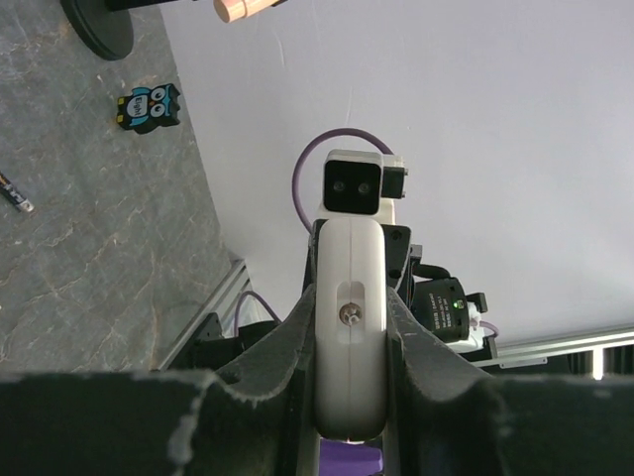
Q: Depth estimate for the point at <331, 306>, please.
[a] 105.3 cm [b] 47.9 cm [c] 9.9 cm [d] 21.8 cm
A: [c] 9.9 cm
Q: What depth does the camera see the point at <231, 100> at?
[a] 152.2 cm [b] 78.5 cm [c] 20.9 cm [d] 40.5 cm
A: [b] 78.5 cm
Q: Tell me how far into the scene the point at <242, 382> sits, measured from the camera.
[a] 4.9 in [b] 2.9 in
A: [b] 2.9 in
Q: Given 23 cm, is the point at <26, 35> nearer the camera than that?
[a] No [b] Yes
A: [a] No
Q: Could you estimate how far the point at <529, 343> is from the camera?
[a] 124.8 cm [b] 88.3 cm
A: [b] 88.3 cm
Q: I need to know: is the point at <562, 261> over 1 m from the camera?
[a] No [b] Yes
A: [a] No
